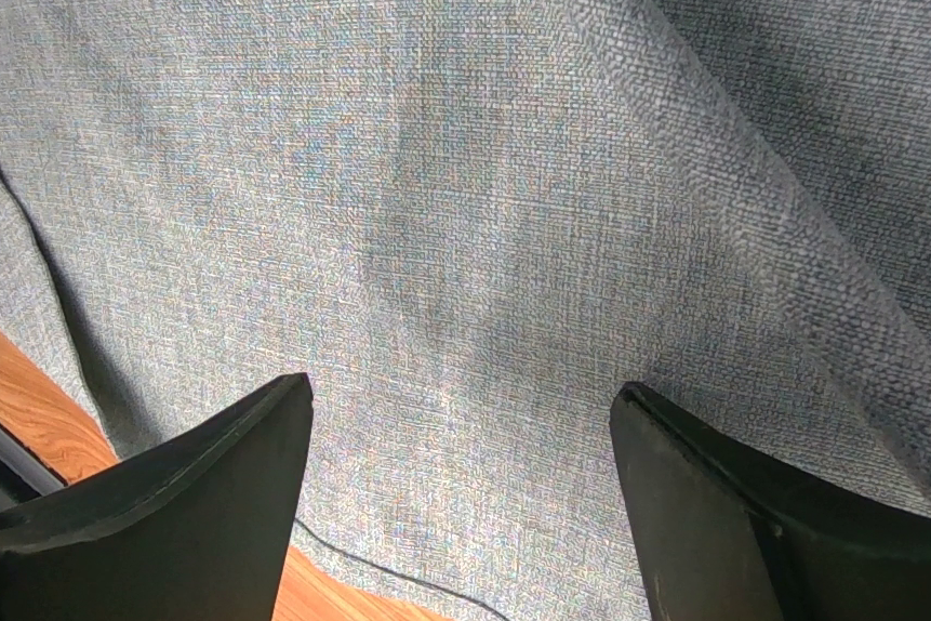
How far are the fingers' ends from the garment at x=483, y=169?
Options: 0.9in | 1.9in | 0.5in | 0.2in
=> 1.9in
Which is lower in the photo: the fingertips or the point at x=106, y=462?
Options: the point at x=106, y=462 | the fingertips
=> the point at x=106, y=462
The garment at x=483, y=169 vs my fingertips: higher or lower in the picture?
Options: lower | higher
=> higher
